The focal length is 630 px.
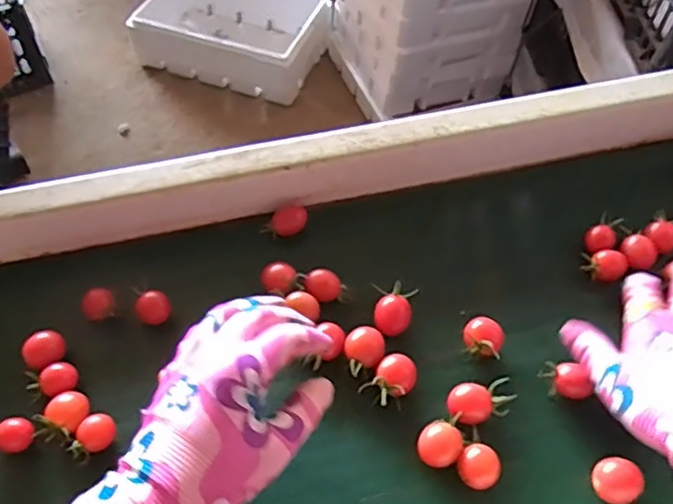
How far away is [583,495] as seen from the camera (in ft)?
1.354

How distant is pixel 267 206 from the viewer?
1.702 feet

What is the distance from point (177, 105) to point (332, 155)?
3.242 ft

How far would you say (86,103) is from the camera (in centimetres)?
136.4

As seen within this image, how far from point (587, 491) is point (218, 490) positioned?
0.801 ft

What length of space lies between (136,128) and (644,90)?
1039 mm

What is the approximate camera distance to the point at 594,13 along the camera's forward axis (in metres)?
0.929

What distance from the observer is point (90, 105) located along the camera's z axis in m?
1.358

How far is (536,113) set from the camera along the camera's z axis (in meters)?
0.550

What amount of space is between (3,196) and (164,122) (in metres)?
0.906

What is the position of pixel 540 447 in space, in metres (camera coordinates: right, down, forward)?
(0.136, 0.131, 0.434)

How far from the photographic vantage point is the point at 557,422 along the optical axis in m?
0.443

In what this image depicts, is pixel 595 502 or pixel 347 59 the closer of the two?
pixel 595 502

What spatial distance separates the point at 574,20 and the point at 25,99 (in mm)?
1133

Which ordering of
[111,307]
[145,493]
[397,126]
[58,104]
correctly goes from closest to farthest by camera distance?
[145,493], [111,307], [397,126], [58,104]

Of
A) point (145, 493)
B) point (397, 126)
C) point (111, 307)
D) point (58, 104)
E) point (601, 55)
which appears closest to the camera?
point (145, 493)

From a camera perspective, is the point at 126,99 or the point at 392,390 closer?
the point at 392,390

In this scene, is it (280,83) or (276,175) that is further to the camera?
(280,83)

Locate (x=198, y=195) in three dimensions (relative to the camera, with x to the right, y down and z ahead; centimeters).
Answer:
(-11.2, -4.6, 49.8)

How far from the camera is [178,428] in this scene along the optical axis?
316mm

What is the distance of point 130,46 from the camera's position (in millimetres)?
1466

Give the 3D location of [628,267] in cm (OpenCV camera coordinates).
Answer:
(22.5, 1.2, 50.5)

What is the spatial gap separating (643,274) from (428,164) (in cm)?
18.7
